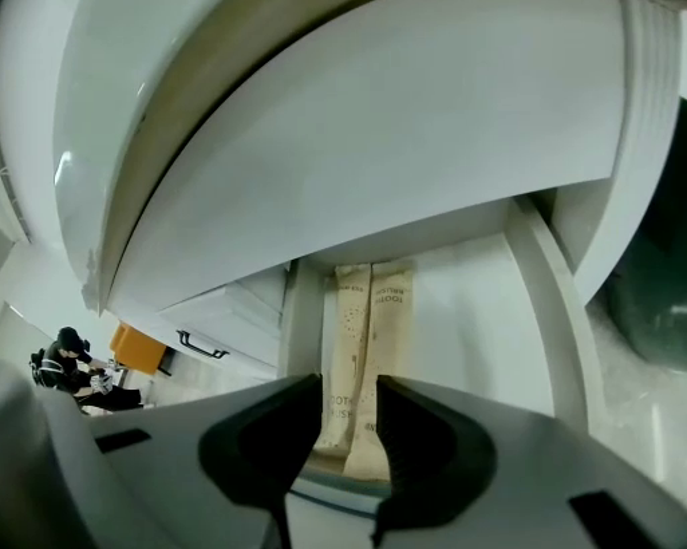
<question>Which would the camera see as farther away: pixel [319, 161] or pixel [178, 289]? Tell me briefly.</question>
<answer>Probably pixel [178, 289].</answer>
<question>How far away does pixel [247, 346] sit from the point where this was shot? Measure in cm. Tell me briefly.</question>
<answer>Close to 35.1 cm.</answer>
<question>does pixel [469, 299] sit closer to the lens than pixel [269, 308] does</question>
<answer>Yes</answer>
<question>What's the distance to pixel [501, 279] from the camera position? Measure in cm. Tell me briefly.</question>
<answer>17.4 cm, roughly.</answer>
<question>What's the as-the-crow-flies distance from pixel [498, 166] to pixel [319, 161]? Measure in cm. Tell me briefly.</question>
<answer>Just about 7.6 cm.</answer>
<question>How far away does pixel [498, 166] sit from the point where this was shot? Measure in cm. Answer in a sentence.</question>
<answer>Pixel [498, 166] sits about 6.8 cm away.</answer>
